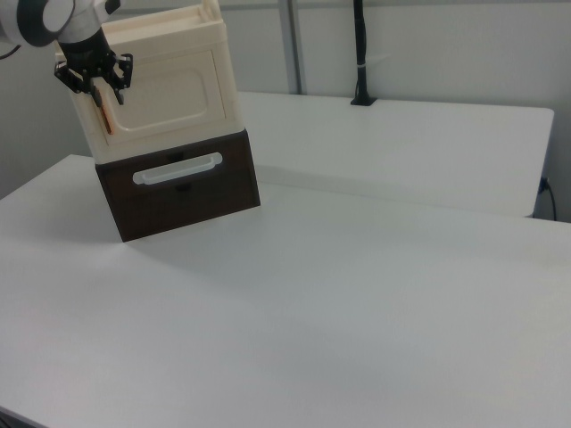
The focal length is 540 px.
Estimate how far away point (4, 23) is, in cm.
72.6
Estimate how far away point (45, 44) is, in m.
0.770
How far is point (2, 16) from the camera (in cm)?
72.1
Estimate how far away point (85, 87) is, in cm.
99.8
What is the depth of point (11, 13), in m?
0.716
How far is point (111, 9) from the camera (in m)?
0.891
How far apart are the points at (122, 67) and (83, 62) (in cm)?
7.6
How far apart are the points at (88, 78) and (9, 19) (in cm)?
24.7
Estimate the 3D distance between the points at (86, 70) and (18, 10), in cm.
23.5
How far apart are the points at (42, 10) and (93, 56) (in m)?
0.180
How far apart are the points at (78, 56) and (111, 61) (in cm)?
6.3
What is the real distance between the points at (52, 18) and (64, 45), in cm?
14.1
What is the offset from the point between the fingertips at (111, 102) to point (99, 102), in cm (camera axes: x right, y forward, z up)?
-1.7, -1.5, -0.5
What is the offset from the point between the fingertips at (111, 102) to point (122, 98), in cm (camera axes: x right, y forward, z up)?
2.6, -1.4, 0.4
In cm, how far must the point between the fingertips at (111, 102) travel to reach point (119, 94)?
3.6
